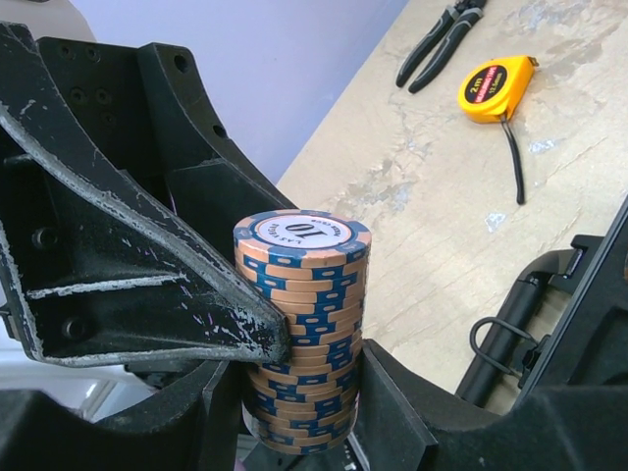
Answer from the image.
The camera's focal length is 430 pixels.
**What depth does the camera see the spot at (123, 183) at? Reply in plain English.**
Relative to the camera, the spot at (123, 183) sits at a depth of 11.7 cm.

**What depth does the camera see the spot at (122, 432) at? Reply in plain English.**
Relative to the camera, the spot at (122, 432) sits at a depth of 4.0 cm.

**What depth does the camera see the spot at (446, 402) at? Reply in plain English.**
Relative to the camera, the spot at (446, 402) sits at a depth of 8.3 cm.

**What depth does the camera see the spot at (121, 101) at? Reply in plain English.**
Relative to the camera, the spot at (121, 101) sits at a depth of 15.3 cm.

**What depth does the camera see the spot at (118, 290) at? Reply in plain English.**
Relative to the camera, the spot at (118, 290) sits at a depth of 12.7 cm.

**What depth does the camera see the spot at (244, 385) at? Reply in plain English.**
Relative to the camera, the spot at (244, 385) sits at a depth of 11.7 cm.

